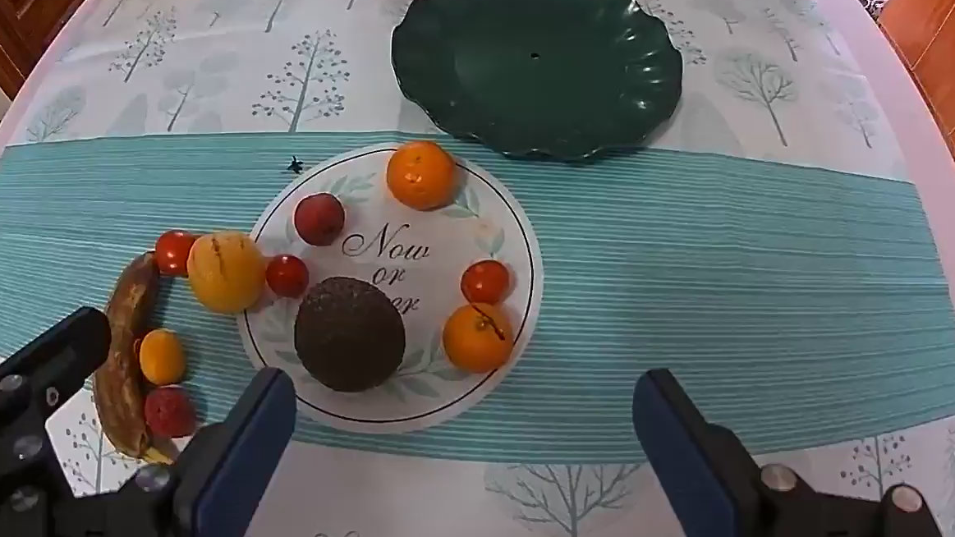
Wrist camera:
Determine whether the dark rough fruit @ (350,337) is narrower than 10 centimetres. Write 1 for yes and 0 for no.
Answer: 1
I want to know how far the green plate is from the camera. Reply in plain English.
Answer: The depth is 40.1 centimetres.
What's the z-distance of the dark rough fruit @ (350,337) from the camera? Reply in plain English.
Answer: That's 24.5 centimetres.
